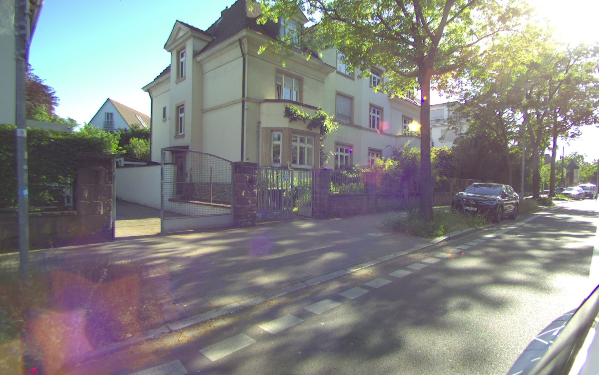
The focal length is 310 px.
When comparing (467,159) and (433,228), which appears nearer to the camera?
(433,228)

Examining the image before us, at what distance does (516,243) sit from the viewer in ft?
26.4

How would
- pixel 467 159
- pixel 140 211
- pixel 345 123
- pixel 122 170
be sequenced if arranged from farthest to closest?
pixel 467 159
pixel 345 123
pixel 122 170
pixel 140 211

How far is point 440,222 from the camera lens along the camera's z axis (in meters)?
9.75

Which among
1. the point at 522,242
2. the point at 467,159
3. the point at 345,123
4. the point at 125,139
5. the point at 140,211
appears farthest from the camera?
the point at 125,139

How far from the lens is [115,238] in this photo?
21.5 ft

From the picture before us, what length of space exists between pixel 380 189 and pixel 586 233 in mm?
7098

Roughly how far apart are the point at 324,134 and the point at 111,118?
4930 cm

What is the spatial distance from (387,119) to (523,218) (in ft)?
40.7

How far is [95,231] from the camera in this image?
6281 millimetres

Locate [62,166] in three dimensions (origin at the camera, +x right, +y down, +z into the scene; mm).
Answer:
(-4408, -313, 5858)

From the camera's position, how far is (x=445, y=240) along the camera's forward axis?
845 cm

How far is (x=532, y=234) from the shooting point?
9.55 meters

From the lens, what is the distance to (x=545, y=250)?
7256 mm

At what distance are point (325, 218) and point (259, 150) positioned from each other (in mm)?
6134

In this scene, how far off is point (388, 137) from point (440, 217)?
15.4 meters

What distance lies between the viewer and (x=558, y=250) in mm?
7348

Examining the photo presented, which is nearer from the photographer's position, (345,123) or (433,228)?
(433,228)

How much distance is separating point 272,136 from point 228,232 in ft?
37.2

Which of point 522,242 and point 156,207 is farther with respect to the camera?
point 156,207

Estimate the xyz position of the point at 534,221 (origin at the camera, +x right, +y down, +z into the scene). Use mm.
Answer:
(10196, 1530, 13225)

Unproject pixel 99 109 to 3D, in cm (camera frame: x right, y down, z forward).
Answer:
(-3410, -1244, 5374)

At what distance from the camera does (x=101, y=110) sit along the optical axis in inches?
2124
